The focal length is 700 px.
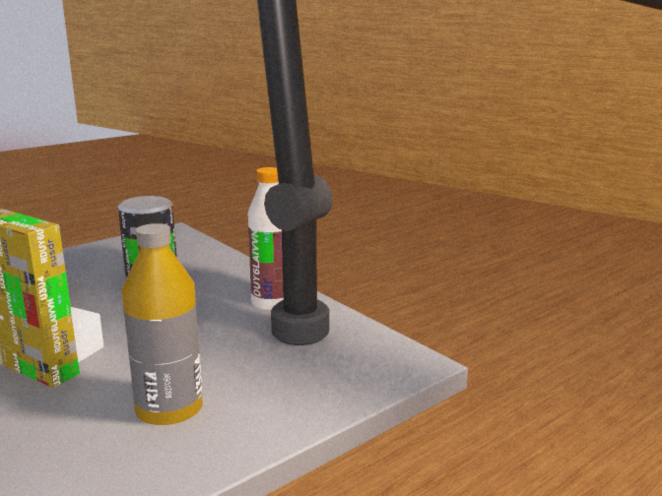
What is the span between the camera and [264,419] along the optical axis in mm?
695

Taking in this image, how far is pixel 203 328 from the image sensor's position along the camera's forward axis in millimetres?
880

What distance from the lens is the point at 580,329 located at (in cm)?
248.6

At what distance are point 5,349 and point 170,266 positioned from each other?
0.262 metres

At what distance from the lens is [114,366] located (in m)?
0.793

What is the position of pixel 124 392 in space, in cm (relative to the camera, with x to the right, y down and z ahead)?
(-21.5, 15.1, 74.4)

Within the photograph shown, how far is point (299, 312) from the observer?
2.736 feet

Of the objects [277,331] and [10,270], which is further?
[277,331]

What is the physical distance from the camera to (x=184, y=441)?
2.177ft

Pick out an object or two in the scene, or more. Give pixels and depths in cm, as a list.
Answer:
- bottle (264, 247): 89.9 cm
- box (27, 294): 72.4 cm

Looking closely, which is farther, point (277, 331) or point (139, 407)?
point (277, 331)

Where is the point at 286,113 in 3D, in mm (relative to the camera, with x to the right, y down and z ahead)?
(-48, -145, 759)

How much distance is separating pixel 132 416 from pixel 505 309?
2.121 m

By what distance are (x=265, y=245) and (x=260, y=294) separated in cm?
7.1

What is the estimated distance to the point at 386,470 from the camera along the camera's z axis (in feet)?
5.782

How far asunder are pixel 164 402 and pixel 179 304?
100 mm

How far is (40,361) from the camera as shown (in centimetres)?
74.8
